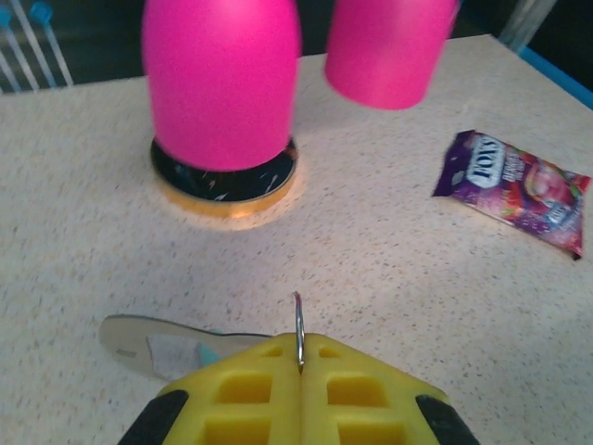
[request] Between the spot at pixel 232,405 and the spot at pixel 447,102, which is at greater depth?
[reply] The spot at pixel 447,102 sits farther back.
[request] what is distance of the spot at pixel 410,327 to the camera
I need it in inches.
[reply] That's 12.3 in.
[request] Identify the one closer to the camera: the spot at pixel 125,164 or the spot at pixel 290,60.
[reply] the spot at pixel 290,60
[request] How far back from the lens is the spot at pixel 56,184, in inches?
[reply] Around 13.9 in.
